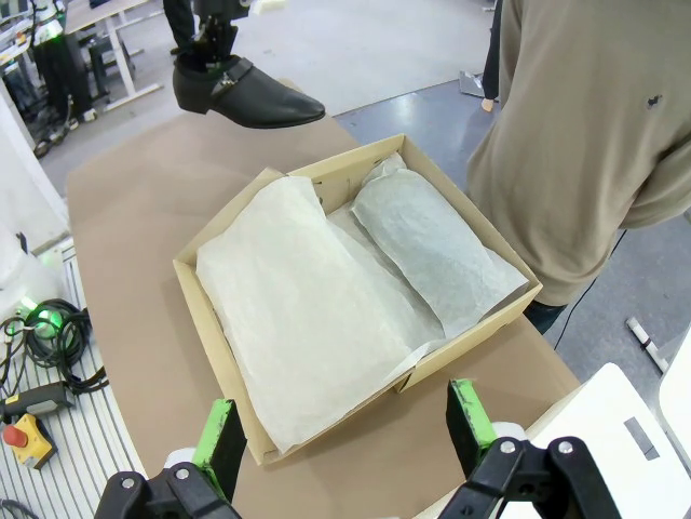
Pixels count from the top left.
Q: How far away does the box located at (204, 324) sit from the point where this was shot?
a) 0.334 meters
b) 0.531 meters
c) 1.341 meters
d) 0.843 meters
A: b
Q: How far away does point (523, 201) sit from the point where this was shot?
a) 0.155 meters
b) 0.559 meters
c) 0.238 meters
d) 0.365 meters
A: b
Q: How far away does the shoe located at (248, 96) sit from the point where this was shot?
a) 0.570 meters
b) 0.341 meters
c) 0.954 meters
A: a
Q: How far away does point (44, 101) sit from the point where this was shot?
a) 2.273 meters
b) 1.318 meters
A: a
Q: How far away does point (77, 141) sit from the point where this was shot?
a) 2.189 meters
b) 1.374 meters
A: a
